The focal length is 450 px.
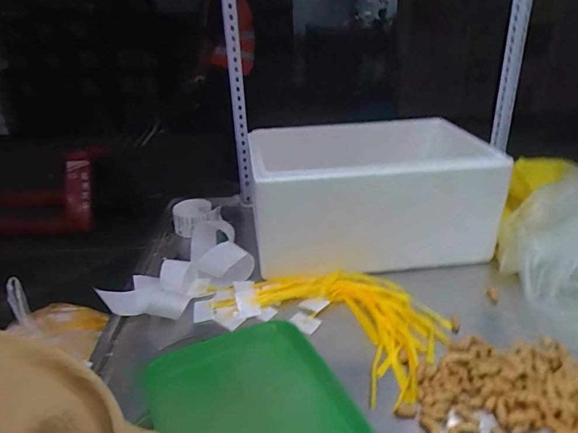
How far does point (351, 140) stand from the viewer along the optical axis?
4.130 ft

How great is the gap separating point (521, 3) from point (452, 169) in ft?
1.763

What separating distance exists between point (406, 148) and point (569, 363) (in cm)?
71.9

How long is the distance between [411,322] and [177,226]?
0.641 m

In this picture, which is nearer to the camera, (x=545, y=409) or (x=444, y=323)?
(x=545, y=409)

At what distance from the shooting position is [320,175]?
2.925 ft

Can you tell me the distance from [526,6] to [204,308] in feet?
3.530

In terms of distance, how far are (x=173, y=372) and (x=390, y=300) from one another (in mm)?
459

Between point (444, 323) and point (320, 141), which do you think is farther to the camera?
point (320, 141)

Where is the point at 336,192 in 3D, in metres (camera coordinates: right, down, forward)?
(0.100, -0.050, 0.944)

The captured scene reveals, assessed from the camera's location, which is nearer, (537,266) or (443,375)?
(443,375)

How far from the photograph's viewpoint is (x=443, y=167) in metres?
0.934

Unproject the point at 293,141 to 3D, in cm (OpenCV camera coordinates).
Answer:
(1.1, -20.7, 124.2)

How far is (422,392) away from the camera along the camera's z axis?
0.673 m

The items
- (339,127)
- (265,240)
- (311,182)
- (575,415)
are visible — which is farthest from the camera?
(339,127)

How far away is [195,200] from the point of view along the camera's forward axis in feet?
4.016

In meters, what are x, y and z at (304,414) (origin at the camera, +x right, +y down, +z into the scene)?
(0.019, 0.234, 0.528)

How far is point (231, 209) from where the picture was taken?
4.307 feet

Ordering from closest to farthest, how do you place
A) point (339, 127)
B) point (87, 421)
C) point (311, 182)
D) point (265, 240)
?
1. point (87, 421)
2. point (311, 182)
3. point (265, 240)
4. point (339, 127)

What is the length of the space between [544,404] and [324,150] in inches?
32.69

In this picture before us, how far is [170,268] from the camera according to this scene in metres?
0.980

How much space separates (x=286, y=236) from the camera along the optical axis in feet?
3.393

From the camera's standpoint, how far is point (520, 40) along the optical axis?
3.827ft
